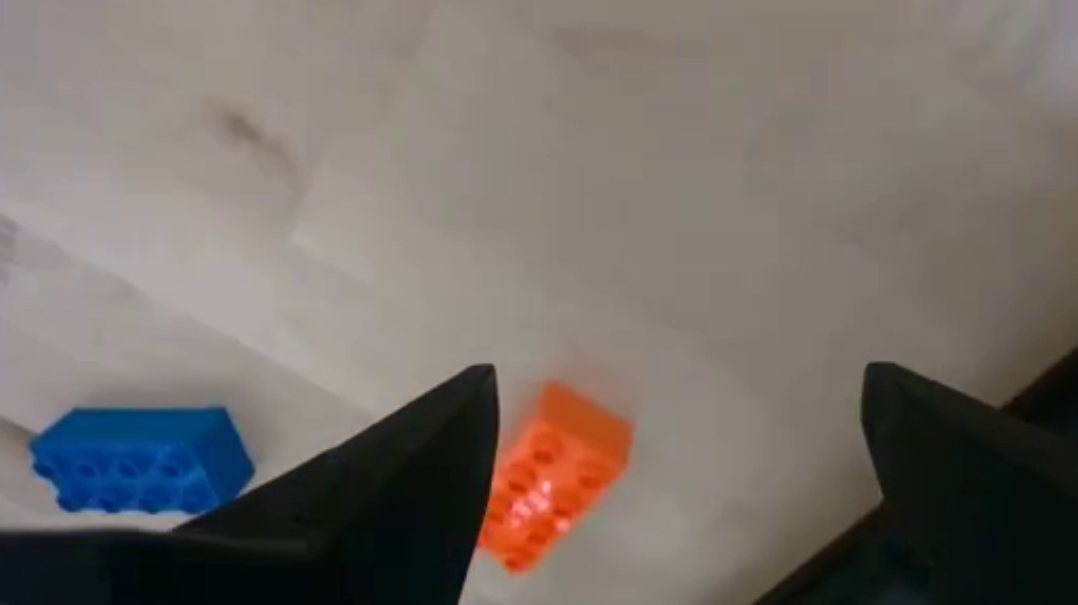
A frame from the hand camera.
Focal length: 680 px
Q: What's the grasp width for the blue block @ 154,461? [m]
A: 0.035 meters
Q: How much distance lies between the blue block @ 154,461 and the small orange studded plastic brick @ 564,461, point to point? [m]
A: 0.143 meters
